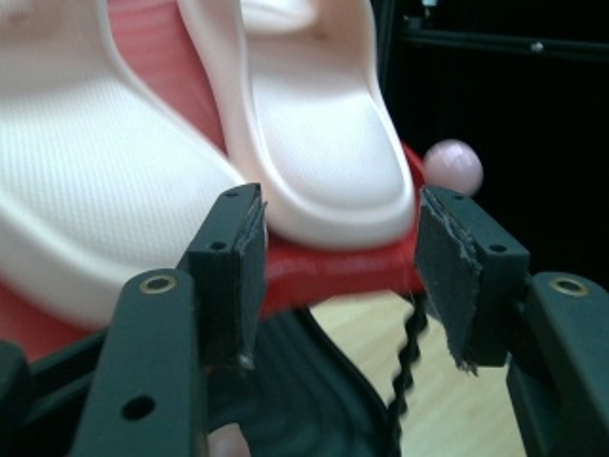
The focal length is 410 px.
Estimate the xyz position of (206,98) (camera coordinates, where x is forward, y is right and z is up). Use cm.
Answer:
(25.7, -6.1, 8.1)

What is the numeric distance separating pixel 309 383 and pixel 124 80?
0.28 m

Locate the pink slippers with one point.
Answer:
[330, 143]

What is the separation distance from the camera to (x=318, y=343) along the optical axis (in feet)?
1.27

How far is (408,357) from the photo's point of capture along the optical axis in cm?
31.7

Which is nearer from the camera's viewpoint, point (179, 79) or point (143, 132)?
point (143, 132)

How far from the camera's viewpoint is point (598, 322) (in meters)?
0.06

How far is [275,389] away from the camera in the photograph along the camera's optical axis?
0.35 meters

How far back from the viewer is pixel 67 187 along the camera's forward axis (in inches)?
6.36

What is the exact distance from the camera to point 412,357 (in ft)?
1.04

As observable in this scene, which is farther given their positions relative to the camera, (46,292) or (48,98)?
(48,98)

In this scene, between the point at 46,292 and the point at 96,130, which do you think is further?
the point at 96,130

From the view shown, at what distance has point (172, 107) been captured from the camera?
24.5 centimetres

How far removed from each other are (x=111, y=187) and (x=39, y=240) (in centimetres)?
3.2

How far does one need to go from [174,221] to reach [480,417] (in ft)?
1.56

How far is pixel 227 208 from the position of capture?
0.321 ft

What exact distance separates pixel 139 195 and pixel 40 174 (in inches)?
1.48

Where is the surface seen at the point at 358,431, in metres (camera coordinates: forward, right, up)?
(0.345, 0.046, -0.171)
